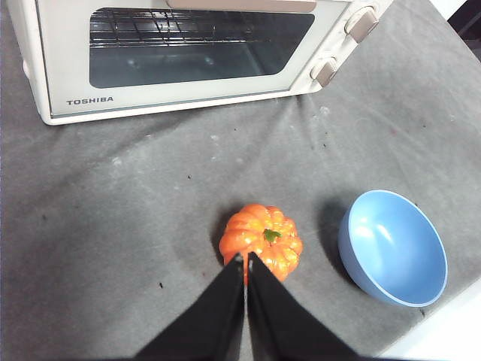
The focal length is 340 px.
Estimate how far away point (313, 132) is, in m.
0.50
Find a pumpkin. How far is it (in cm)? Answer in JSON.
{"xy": [261, 238], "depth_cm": 33.3}
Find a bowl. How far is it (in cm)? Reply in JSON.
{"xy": [391, 246], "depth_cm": 44.6}
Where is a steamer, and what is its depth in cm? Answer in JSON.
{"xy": [180, 53], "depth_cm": 44.4}
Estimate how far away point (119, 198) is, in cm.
34.6
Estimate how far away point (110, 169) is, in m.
0.36
